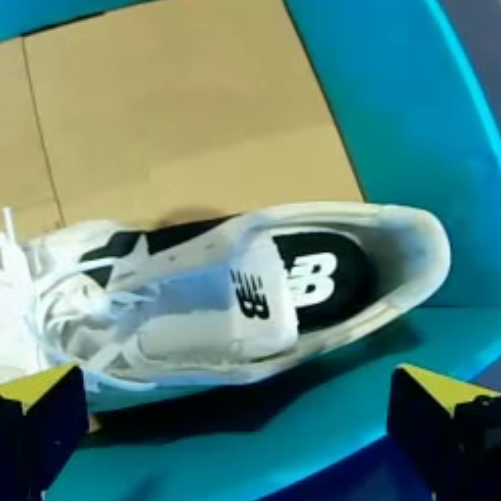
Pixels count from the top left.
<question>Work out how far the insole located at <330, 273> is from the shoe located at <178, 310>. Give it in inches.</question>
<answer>Around 4.2 inches, point to point.</answer>
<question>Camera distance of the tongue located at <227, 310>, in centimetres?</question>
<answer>17.9 centimetres or so.</answer>
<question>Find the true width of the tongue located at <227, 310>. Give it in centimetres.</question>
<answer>Close to 4.2 centimetres.</answer>
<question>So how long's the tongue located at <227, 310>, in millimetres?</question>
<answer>My estimate is 67 millimetres.</answer>
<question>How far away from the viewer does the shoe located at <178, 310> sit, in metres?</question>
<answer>The camera is 0.180 metres from the shoe located at <178, 310>.</answer>
